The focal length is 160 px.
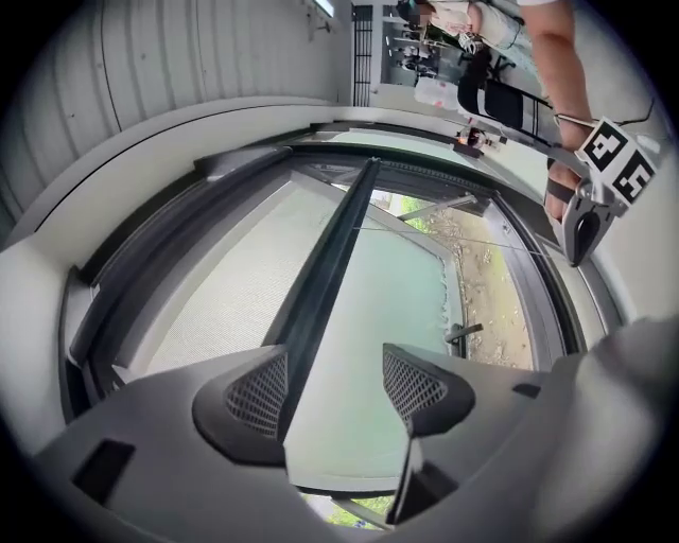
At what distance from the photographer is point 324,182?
587 mm

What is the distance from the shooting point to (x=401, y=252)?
574mm

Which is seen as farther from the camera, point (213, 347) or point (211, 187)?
point (211, 187)

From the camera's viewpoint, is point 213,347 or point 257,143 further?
point 257,143

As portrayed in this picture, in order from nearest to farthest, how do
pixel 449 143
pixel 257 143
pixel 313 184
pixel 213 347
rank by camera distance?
pixel 213 347 → pixel 313 184 → pixel 257 143 → pixel 449 143

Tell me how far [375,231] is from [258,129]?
1445 mm

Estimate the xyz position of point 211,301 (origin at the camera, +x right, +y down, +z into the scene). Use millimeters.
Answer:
(-270, 68, 289)

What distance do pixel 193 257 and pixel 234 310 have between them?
6.02 inches

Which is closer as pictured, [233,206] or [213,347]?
[213,347]

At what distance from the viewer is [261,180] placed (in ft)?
1.356

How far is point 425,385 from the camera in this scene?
7.0 centimetres

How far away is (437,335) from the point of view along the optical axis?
0.417m

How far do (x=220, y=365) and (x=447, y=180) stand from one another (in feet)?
2.191

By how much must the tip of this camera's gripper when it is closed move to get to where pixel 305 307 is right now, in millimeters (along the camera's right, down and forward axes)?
(-34, -23, 16)

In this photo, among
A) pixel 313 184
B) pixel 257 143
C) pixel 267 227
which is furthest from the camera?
pixel 257 143

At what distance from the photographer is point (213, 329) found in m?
0.265

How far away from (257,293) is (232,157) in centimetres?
77.6

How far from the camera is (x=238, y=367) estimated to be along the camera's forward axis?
66mm

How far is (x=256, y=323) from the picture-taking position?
301mm

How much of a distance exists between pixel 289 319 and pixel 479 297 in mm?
2175

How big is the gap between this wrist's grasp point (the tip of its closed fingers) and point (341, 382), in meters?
0.257

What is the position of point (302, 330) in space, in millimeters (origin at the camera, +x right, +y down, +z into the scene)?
(-28, 48, 121)

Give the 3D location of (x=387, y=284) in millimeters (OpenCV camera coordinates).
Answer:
(150, 45, 468)

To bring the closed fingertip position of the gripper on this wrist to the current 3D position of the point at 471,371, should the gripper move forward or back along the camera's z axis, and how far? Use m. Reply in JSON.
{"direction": "back", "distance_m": 0.050}

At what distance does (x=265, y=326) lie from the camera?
306mm

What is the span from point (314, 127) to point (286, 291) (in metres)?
2.476

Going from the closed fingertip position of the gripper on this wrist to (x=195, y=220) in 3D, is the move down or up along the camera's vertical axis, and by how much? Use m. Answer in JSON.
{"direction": "up", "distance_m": 0.155}
